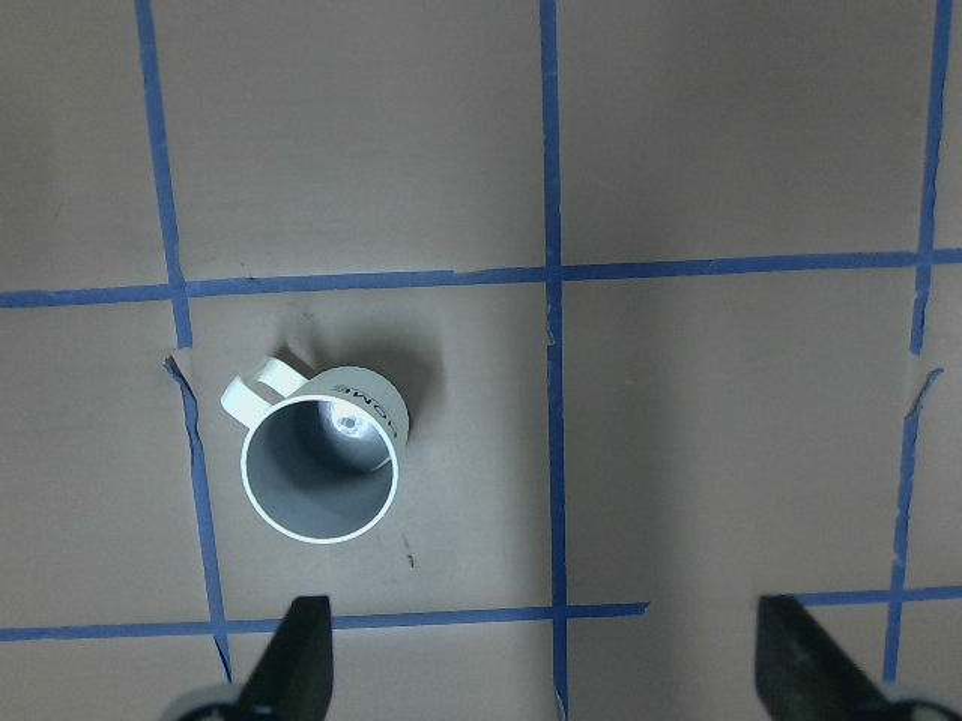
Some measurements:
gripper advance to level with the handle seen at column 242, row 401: 22 cm.
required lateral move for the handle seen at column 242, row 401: Left.
